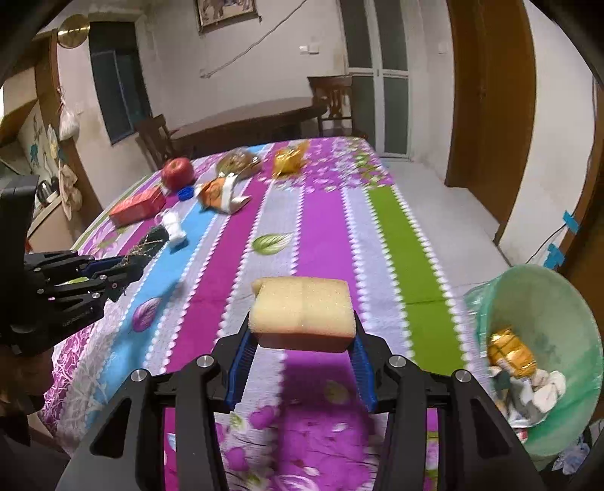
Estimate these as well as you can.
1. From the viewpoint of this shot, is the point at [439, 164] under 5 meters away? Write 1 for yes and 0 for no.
1
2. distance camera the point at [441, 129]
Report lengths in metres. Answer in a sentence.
Along the camera's viewing axis, the point at [441, 129] is 1.67 meters out.
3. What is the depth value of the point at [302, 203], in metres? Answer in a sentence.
From the viewpoint of this photo, the point at [302, 203] is 0.33 meters away.
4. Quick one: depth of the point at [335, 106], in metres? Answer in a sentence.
The camera is separated from the point at [335, 106] by 1.89 meters.
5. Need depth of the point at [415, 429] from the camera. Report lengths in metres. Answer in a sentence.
The distance from the camera to the point at [415, 429] is 0.04 meters.
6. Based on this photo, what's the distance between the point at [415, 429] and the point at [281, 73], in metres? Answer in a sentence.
From the point at [415, 429] to the point at [281, 73] it is 2.50 meters.
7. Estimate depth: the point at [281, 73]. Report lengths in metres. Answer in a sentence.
Looking through the camera, the point at [281, 73] is about 1.72 meters away.
